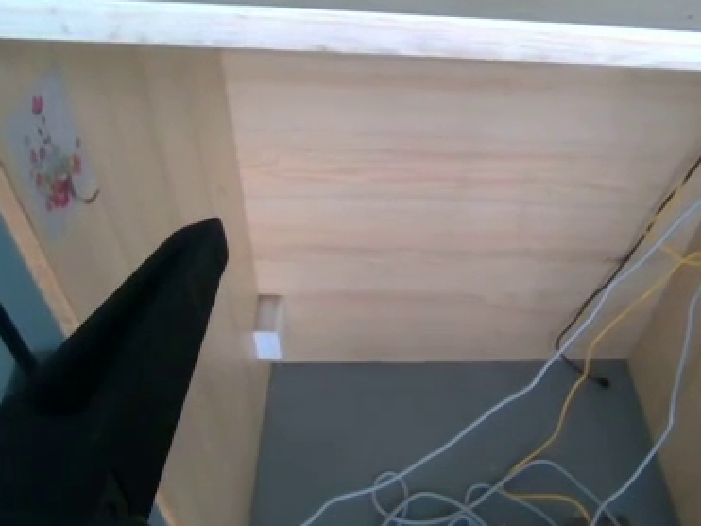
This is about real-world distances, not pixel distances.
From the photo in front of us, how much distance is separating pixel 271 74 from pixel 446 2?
57.5 cm

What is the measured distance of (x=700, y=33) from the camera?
9.12 inches

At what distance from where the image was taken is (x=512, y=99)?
805 mm

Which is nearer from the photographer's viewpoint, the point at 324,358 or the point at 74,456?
the point at 74,456

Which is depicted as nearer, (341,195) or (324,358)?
(341,195)

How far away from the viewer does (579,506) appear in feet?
3.393

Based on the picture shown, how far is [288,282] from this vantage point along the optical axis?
1.057m

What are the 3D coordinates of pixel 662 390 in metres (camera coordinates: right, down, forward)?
(0.555, 0.228, 1.069)

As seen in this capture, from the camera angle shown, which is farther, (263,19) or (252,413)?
(252,413)

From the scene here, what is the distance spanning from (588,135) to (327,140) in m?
0.356

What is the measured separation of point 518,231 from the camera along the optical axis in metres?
0.971

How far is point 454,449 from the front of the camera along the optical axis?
1.102 metres

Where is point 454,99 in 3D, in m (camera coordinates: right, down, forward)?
(0.136, -0.210, 0.808)

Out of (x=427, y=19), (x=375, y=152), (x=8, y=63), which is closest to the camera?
(x=427, y=19)

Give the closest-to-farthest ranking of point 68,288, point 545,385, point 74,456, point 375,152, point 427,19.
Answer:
point 74,456
point 427,19
point 68,288
point 375,152
point 545,385

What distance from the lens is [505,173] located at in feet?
2.921

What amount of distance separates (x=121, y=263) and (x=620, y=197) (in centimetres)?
72.9

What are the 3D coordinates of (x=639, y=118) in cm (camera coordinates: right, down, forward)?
(39.2, -19.5, 81.7)

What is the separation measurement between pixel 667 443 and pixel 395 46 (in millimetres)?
1059

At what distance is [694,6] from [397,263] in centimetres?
78.3

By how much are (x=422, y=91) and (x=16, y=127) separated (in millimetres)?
558

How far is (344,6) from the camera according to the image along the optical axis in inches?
9.35

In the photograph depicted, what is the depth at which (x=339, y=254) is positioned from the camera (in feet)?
3.312
